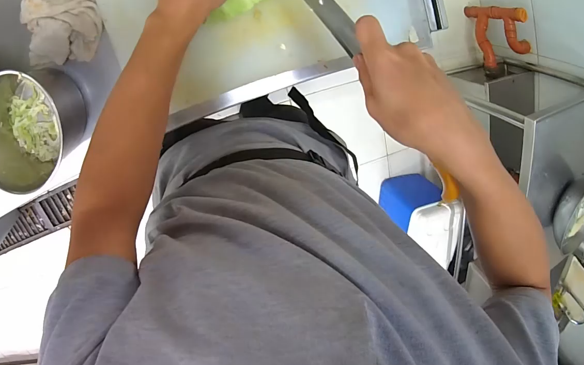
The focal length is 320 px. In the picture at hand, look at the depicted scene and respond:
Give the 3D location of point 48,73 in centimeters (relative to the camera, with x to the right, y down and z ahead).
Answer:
(-33.2, -15.6, 32.3)

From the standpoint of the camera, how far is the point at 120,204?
0.828ft

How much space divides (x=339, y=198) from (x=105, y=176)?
0.724 feet

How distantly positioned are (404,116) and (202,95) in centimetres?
24.7

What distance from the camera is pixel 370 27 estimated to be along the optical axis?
23.2 cm

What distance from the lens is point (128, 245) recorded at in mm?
266

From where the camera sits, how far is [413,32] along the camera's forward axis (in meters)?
0.423

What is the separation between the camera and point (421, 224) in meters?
1.326

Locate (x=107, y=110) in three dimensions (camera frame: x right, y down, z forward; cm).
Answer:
(-17.1, -6.9, 25.5)

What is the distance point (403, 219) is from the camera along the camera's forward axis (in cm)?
136.2

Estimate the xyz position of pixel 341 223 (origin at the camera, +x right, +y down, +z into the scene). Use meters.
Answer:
(0.042, 0.034, 0.264)

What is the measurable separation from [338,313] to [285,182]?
0.163m

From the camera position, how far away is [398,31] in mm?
407

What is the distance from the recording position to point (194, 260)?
21.7 cm

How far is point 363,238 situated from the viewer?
0.243 metres
